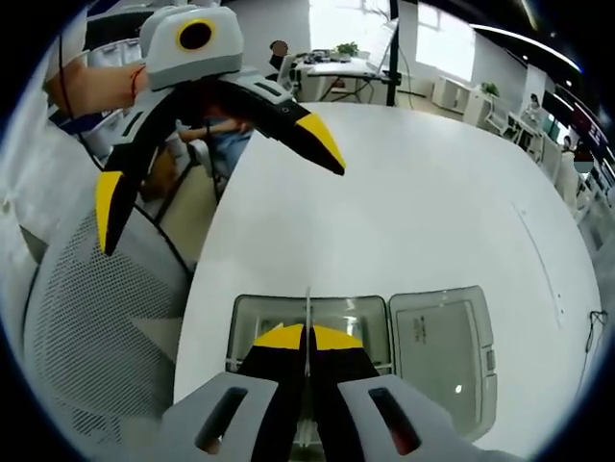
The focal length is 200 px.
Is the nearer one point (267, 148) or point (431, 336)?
point (431, 336)

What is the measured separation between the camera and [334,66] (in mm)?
586

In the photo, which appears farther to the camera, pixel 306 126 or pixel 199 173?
pixel 199 173

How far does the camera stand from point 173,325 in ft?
0.569

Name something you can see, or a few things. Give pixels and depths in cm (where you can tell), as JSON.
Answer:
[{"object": "box", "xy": [252, 314], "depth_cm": 14.4}, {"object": "thin clear divider", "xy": [307, 305]}, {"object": "mesh chair", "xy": [90, 327]}]

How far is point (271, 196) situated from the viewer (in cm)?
27.7

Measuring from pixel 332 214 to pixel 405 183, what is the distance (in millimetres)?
139

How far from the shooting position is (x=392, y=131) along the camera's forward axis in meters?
0.406

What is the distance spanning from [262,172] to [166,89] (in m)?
0.216

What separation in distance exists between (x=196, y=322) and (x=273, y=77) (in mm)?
2485

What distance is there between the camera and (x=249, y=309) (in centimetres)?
14.3

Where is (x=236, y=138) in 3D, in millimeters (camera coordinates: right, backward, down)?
(-364, -909, -495)

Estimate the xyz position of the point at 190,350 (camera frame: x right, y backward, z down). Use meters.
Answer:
(-0.117, -0.154, 0.114)

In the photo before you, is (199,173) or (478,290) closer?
(478,290)

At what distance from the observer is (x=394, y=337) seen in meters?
0.131

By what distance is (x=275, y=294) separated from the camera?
192 mm

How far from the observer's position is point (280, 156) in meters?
0.342

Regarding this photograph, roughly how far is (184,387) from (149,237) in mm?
161
